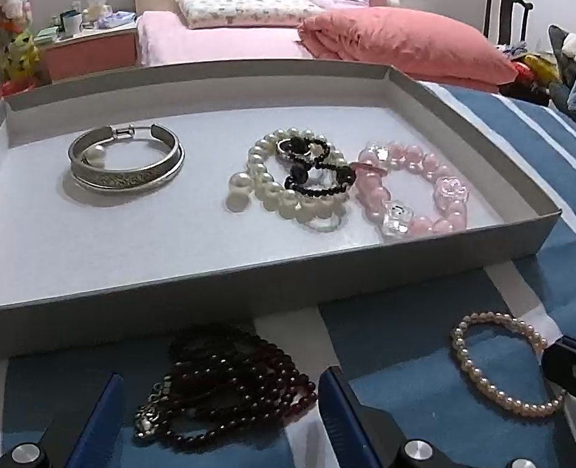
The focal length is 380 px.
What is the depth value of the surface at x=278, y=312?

roughly 15.1 cm

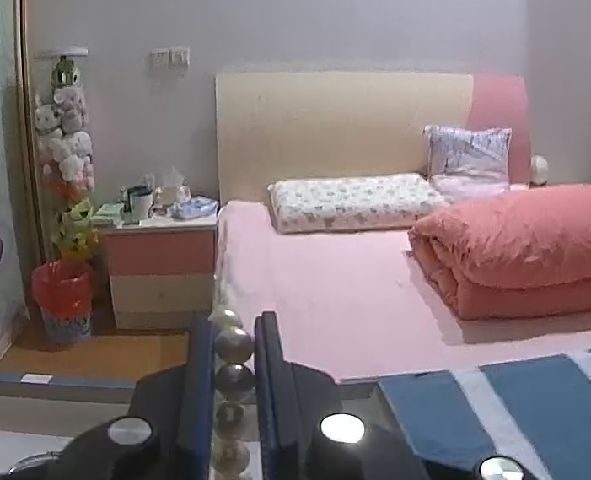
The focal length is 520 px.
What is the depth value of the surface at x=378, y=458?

roughly 7.3 cm

